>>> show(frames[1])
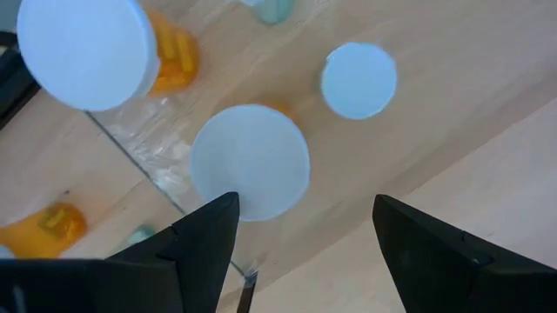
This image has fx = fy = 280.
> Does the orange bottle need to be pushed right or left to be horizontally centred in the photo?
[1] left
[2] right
[2]
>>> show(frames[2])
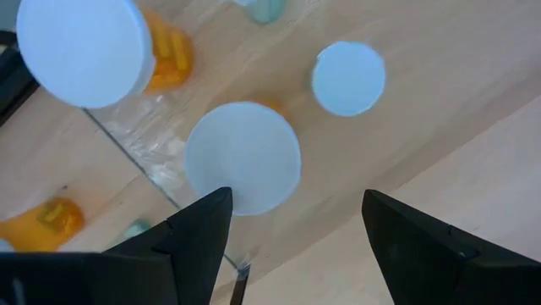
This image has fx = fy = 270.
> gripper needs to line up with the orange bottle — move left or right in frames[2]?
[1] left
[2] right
[1]
